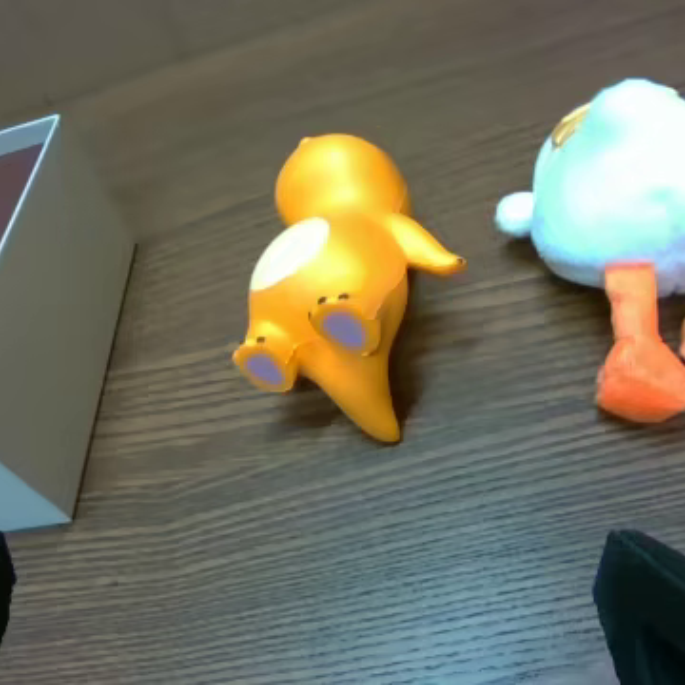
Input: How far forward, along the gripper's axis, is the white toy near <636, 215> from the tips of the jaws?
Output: About 5.8 inches.
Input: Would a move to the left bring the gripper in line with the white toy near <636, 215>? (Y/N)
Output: N.
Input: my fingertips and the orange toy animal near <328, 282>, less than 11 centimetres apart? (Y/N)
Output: N.
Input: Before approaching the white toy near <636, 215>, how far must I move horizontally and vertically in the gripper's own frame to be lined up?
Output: Right: 4.8 inches / up: 0.8 inches.
